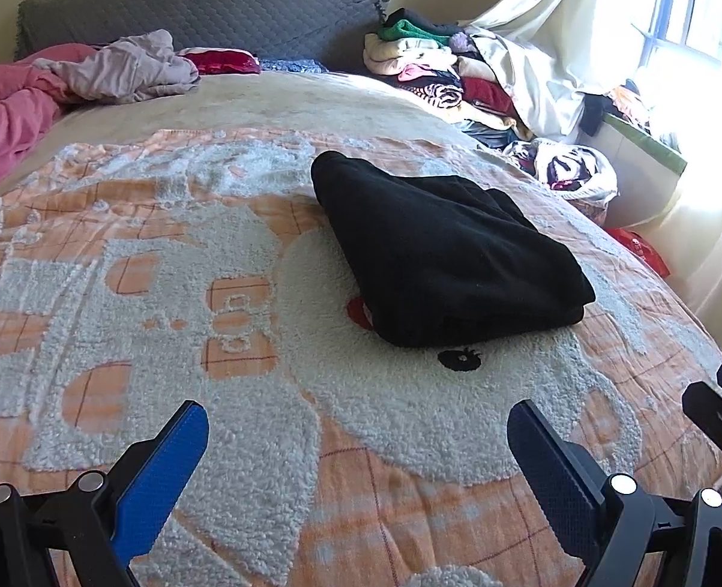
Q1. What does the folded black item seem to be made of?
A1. Soft fabric

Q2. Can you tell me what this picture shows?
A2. A folded black garment lies on a bed covered with an orange and white patterned blanket, with gripper jaws in the foreground and piles of clothes behind.

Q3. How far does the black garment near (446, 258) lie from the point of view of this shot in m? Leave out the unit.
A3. 0.249

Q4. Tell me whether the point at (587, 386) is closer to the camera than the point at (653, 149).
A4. yes

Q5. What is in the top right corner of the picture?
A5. A bright window

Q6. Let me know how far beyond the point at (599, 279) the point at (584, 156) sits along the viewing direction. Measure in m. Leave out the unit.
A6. 0.983

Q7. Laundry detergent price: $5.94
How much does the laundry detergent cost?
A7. $5.94

